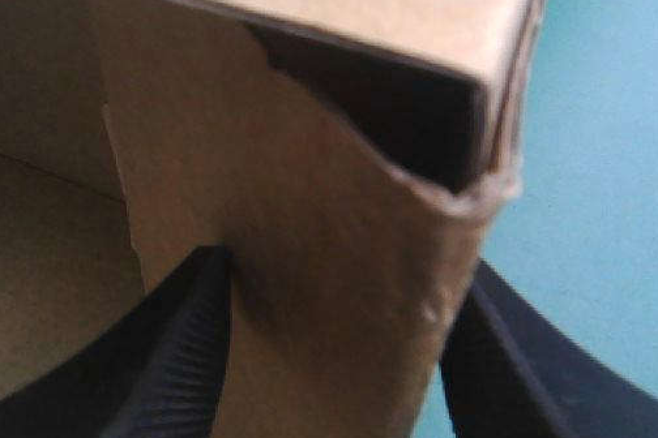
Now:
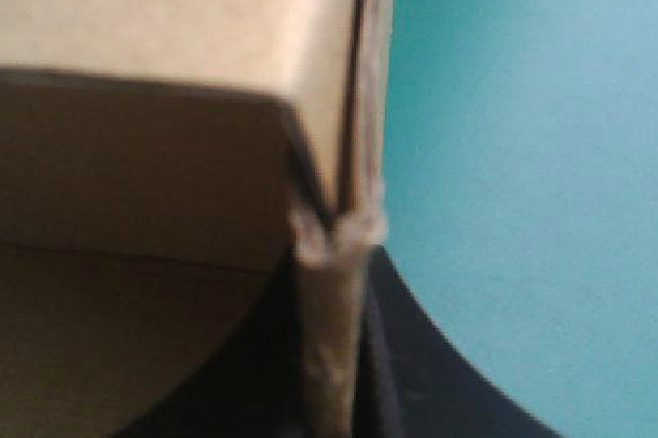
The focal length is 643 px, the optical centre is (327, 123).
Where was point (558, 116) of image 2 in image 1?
[611, 142]
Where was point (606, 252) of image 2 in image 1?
[642, 276]
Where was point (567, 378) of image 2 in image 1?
hidden
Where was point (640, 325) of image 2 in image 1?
out of view
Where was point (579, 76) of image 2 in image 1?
[636, 106]
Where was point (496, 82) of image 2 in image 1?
[555, 103]
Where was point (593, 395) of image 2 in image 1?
hidden
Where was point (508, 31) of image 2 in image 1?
[572, 55]
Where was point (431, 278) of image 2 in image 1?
hidden
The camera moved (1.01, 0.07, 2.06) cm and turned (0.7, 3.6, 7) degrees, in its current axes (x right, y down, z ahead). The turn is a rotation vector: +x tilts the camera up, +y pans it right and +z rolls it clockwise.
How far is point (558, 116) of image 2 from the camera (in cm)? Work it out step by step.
Same point in image 1: (611, 142)
Lens distortion: small
Without the rotation = (611, 142) rotated by (-0.7, -3.6, -7) degrees = (565, 118)
Disparity in x = 565 - 558 = 7 px, too small to triangulate
Estimated depth ≈ 28.1 cm
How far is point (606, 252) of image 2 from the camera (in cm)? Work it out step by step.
Same point in image 1: (642, 276)
Lens distortion: small
Without the rotation = (642, 276) rotated by (-0.7, -3.6, -7) degrees = (610, 244)
Disparity in y = 244 - 252 = -8 px, too small to triangulate
Estimated depth ≈ 24.4 cm
